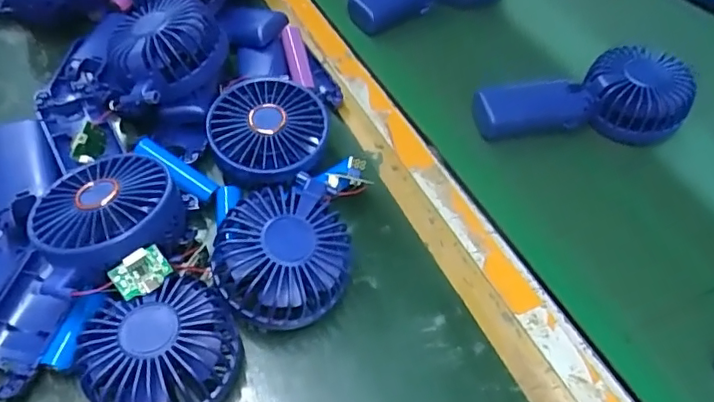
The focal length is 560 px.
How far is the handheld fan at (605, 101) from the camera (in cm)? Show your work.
Edges: (477, 91), (694, 99)
Actual size ~ 18.3 cm
Apparent size = sqrt((694 - 477)**2 + (99 - 91)**2) = 217 px
Depth = focal length * actual size / apparent size = 560 * 18.3 / 217 = 47.2 cm
